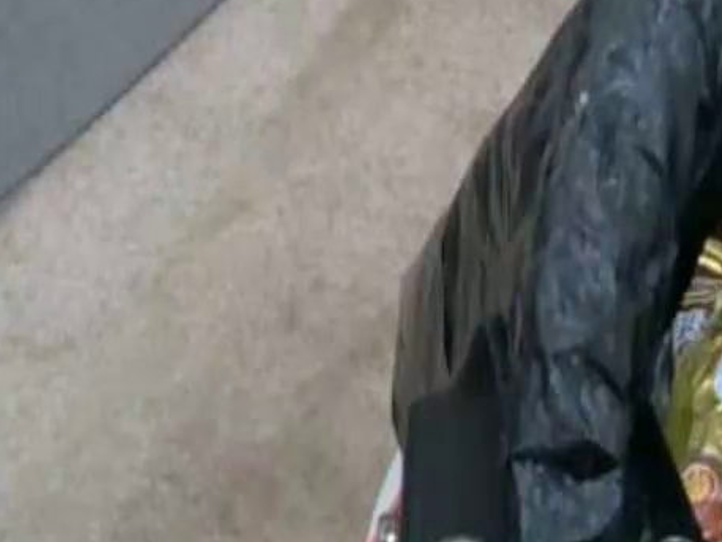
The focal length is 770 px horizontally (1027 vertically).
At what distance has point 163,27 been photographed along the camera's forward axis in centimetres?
63.3

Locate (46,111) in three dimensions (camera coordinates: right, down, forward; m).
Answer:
(-0.214, -0.081, 0.568)

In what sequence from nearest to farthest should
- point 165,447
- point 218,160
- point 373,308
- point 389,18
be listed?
1. point 165,447
2. point 373,308
3. point 218,160
4. point 389,18

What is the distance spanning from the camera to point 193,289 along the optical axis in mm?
541

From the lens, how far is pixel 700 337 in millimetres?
237

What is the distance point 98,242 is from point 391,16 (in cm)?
29.3

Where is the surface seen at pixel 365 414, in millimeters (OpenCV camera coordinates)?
(4, 70, 496)

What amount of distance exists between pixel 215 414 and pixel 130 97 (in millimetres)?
230

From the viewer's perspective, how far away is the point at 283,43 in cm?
67.2

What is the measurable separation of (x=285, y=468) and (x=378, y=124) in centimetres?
24.3

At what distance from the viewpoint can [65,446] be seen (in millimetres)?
479

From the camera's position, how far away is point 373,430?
1.607 feet

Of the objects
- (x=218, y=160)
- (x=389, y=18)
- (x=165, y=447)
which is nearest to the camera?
(x=165, y=447)

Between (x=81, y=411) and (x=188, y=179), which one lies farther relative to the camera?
(x=188, y=179)

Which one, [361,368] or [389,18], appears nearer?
[361,368]

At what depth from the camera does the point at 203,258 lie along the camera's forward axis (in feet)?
1.823

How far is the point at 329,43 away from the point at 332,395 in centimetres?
26.8

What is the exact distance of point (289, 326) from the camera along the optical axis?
1.734ft

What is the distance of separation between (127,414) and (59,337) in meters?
0.065

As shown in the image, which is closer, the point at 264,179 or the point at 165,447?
the point at 165,447

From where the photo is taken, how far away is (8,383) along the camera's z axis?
0.499 m

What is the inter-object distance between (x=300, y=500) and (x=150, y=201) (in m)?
0.213

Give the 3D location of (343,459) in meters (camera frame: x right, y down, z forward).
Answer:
(-0.010, 0.088, 0.480)
